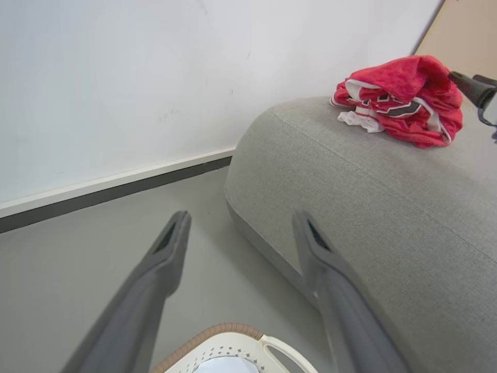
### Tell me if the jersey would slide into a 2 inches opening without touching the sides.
No

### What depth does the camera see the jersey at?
14.1 inches, roughly.

